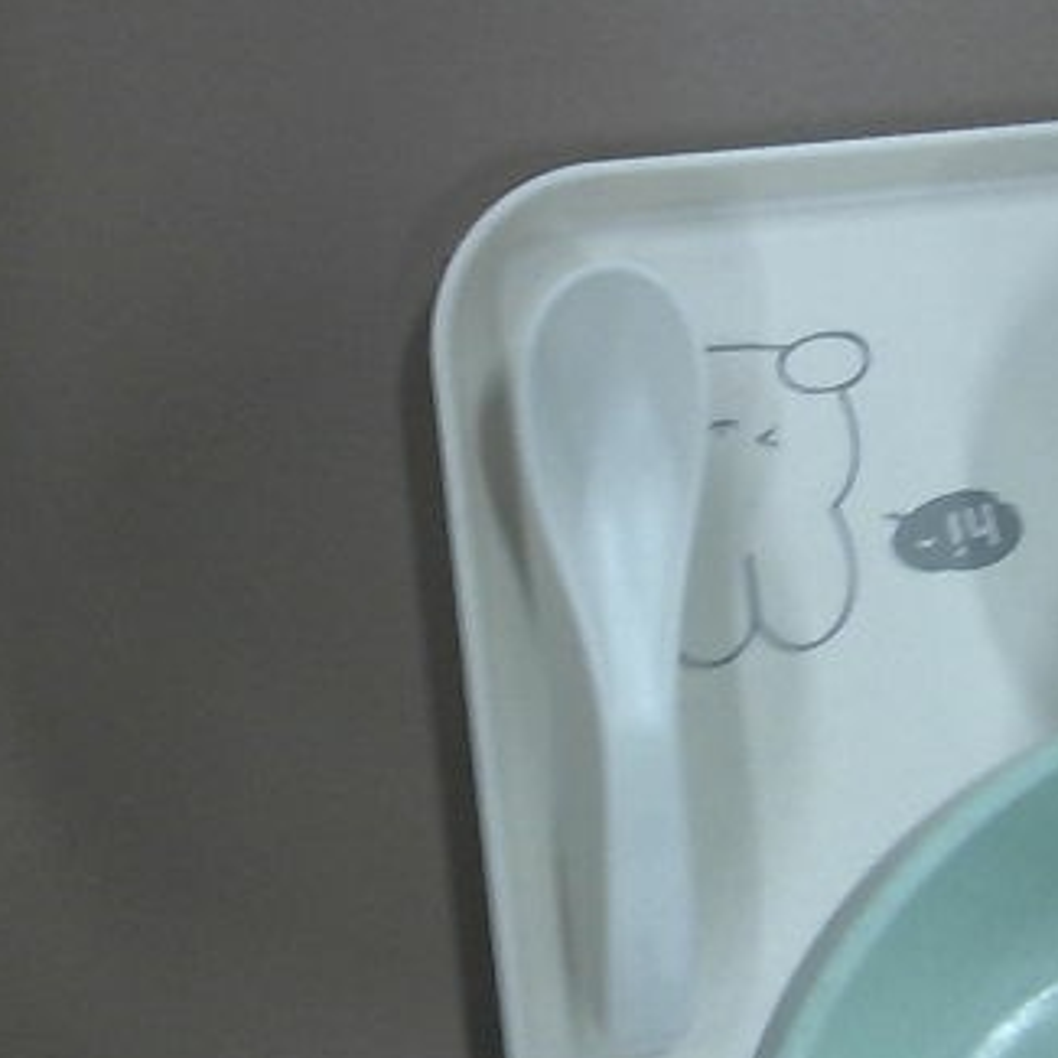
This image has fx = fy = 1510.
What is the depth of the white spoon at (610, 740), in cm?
28.5
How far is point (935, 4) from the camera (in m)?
0.32
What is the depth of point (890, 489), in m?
0.31
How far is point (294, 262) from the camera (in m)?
0.29
